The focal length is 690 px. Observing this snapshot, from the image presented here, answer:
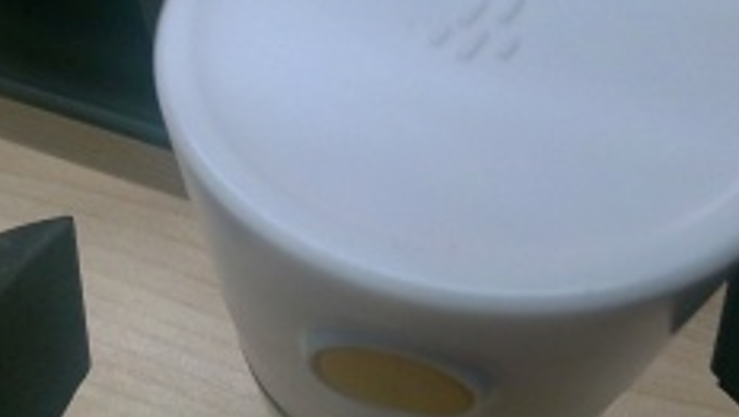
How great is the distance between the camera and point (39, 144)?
0.648 ft

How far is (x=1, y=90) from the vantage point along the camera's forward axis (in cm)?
20.1

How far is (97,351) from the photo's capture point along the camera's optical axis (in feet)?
0.540

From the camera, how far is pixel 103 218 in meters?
0.185

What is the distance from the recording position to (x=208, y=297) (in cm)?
17.3

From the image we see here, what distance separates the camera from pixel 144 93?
195 millimetres

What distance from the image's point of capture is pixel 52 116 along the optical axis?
8.01 inches

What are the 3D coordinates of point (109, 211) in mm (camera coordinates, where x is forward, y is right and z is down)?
(186, -71, 1)

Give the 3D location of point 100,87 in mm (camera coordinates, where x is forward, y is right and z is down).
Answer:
(195, -78, -35)

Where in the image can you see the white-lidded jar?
[492, 135]

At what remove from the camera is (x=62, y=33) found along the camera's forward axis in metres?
0.206
